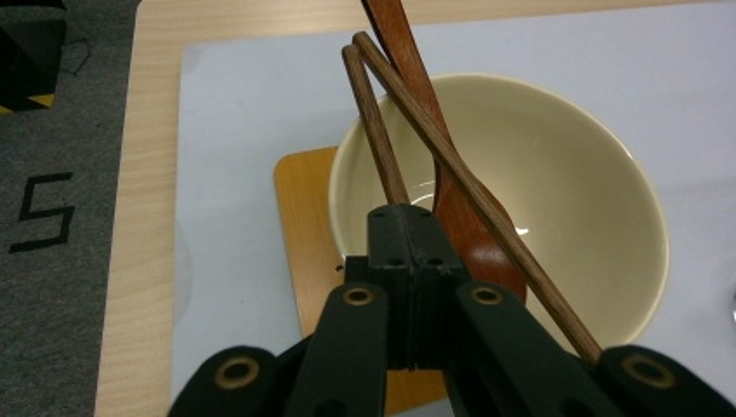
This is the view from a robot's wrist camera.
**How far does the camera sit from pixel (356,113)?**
approximately 238 millimeters

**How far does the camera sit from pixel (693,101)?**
approximately 261 millimeters

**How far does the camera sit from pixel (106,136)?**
approximately 991 millimeters

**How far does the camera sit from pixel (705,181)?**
approximately 230 millimeters

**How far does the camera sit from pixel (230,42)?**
approximately 261 millimeters

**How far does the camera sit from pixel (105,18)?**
approximately 1204 millimeters

